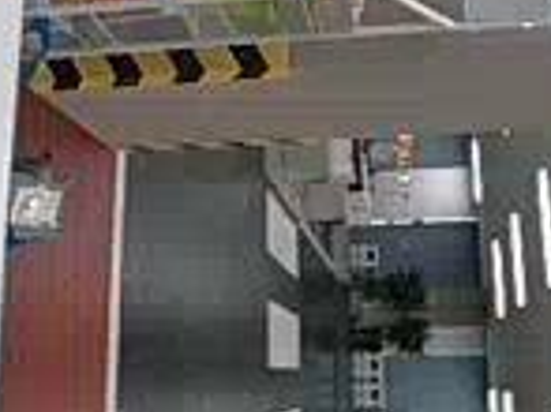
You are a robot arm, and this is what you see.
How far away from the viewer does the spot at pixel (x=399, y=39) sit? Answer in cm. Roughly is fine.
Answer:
Its depth is about 230 centimeters.
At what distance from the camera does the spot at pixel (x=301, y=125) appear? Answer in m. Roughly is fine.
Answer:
Roughly 2.90 meters.
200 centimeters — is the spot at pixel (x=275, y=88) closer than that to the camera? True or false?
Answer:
false
